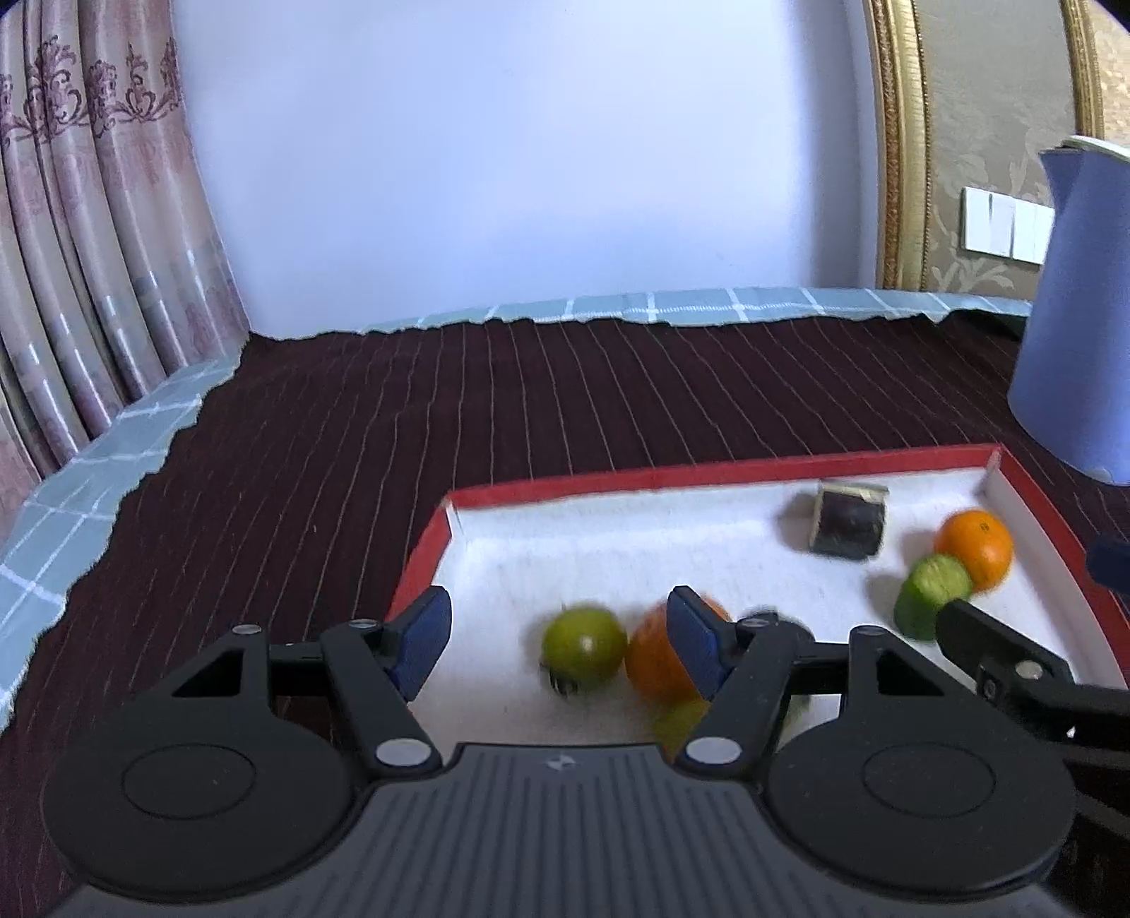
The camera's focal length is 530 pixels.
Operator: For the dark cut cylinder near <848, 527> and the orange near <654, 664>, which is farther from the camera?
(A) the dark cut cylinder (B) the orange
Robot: A
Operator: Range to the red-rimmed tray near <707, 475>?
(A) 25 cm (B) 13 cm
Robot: A
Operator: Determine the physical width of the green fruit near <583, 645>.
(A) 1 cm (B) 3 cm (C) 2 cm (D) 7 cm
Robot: B
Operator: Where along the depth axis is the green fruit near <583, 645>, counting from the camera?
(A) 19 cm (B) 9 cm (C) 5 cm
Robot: A
